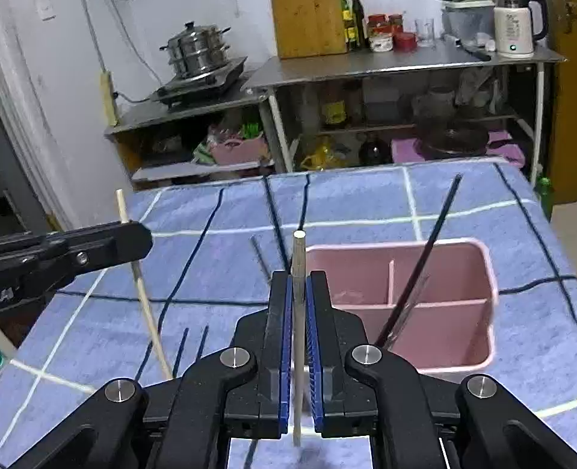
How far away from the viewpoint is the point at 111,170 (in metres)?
1.460

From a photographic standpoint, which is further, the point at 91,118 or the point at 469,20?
the point at 91,118

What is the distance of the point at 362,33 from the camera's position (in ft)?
4.545

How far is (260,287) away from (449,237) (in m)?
0.257

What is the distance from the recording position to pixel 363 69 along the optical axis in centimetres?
115.5

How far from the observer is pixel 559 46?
3.185 ft

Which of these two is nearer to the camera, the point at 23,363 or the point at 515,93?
the point at 23,363

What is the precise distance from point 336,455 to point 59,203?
1.416 metres

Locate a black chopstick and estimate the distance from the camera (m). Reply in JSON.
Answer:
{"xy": [423, 257], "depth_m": 0.238}

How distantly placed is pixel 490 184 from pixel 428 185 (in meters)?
0.102

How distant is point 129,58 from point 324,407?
183.6 centimetres

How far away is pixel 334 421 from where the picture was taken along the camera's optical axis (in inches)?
2.76

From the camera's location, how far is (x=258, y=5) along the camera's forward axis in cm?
143.8

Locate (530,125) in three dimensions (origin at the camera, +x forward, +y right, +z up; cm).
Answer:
(124.1, 100.3, 42.1)

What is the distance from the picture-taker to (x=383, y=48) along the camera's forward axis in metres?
1.328

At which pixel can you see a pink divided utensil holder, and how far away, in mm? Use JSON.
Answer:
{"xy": [453, 269], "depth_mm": 275}

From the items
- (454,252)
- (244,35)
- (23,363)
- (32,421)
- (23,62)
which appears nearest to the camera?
(454,252)

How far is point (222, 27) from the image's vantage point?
5.009 feet

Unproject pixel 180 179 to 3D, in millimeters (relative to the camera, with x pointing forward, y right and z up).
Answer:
(1650, -501, 249)
